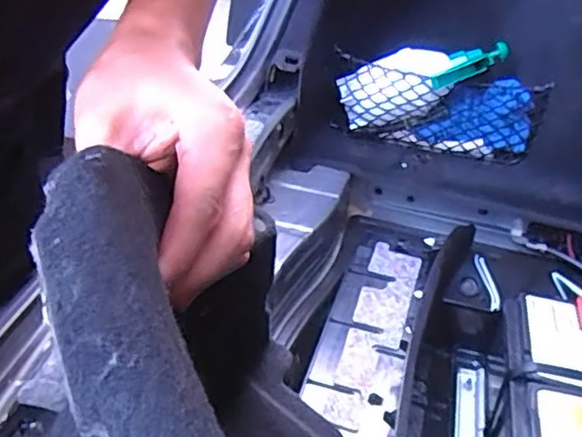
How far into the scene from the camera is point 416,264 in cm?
102.6

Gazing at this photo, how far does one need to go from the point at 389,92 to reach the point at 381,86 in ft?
0.056

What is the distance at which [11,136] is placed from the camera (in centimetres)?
54.0

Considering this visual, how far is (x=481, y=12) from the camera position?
1.016 m

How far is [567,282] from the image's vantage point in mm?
1050

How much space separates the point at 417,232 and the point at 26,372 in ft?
2.494

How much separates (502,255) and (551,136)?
21.7 centimetres

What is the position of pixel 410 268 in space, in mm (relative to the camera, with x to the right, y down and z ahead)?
(198, 83, 1030)

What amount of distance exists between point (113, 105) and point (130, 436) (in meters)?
0.203

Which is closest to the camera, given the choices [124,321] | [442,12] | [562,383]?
[124,321]

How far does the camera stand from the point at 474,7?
1014 mm

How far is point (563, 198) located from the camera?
103.6 centimetres

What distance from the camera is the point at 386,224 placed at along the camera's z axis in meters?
1.129

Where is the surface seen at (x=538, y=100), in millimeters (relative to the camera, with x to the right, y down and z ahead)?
(408, -195, 1024)

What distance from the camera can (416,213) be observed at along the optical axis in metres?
1.118

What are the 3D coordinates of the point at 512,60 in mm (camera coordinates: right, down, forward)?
(367, -262, 1029)

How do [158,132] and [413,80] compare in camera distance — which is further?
[413,80]

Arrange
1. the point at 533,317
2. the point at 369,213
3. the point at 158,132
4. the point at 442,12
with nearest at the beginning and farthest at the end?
the point at 158,132
the point at 533,317
the point at 442,12
the point at 369,213

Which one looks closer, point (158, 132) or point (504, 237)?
point (158, 132)

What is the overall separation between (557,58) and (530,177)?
0.201 meters

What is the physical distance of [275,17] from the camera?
3.187 ft

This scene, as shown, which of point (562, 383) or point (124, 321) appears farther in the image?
point (562, 383)

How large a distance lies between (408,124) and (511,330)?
15.61 inches
